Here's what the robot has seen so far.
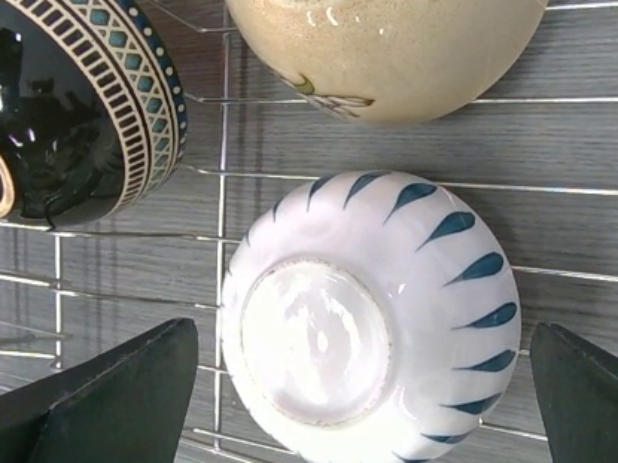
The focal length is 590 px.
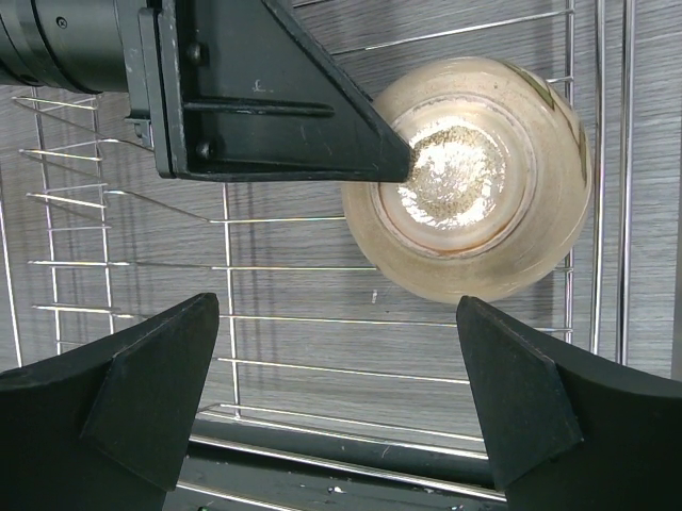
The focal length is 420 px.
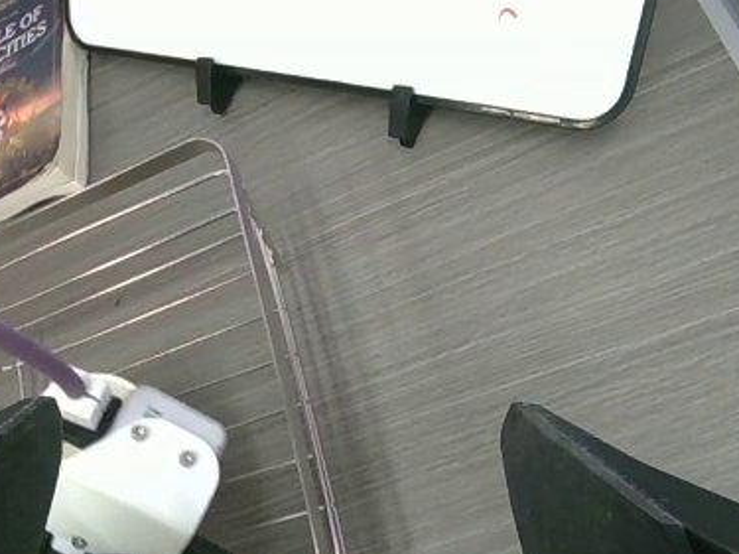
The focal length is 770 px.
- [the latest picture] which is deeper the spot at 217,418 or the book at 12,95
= book at 12,95
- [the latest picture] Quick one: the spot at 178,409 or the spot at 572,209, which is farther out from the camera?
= spot at 572,209
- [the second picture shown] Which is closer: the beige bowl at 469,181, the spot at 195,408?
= spot at 195,408
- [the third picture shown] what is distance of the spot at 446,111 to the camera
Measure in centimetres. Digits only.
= 50.0
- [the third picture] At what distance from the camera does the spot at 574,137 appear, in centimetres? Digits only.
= 46.9
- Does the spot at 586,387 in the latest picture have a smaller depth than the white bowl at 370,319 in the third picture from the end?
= no
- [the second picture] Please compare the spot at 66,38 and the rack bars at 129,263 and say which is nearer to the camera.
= spot at 66,38
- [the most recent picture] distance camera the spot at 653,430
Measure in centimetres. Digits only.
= 40.2
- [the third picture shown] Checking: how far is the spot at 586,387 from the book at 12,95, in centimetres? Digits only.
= 47.4
